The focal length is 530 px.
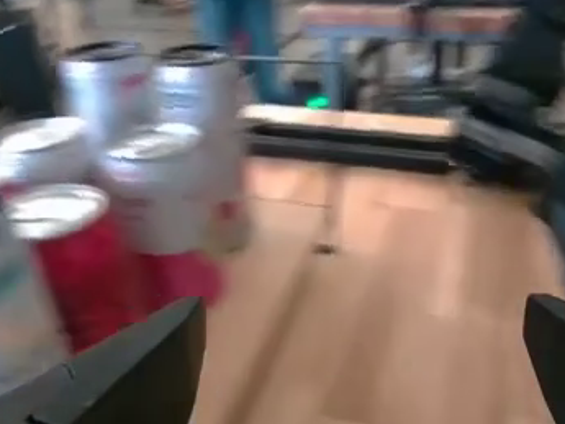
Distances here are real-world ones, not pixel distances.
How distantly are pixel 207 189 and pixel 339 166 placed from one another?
361mm

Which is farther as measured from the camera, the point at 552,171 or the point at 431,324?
the point at 431,324

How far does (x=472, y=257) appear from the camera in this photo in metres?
0.493

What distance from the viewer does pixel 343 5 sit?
5.479ft

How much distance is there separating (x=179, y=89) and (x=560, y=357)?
32.7 cm

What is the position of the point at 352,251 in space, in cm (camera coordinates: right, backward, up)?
(7.0, -51.5, -3.9)

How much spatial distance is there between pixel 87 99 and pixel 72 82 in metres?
0.016

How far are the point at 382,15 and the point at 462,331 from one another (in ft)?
4.671

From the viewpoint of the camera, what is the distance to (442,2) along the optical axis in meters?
1.601

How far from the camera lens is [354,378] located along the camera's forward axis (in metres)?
0.376

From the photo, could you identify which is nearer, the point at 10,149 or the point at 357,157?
the point at 10,149

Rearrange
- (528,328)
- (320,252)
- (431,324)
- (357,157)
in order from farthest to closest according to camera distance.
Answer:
(357,157) → (320,252) → (431,324) → (528,328)

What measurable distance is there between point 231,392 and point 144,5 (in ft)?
17.992

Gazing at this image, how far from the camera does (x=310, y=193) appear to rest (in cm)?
62.2

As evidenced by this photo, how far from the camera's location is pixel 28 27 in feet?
11.122

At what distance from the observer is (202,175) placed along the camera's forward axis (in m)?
0.341

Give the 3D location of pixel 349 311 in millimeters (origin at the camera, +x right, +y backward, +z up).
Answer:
(57, -439, -84)

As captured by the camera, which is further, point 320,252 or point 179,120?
point 320,252

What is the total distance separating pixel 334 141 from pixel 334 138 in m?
0.020

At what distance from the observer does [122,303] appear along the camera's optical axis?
0.282 m

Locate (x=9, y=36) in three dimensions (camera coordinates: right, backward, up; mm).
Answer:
(-1669, -3398, 1072)

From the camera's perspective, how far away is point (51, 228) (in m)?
0.253

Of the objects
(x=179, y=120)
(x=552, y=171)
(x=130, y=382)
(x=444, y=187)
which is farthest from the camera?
(x=444, y=187)
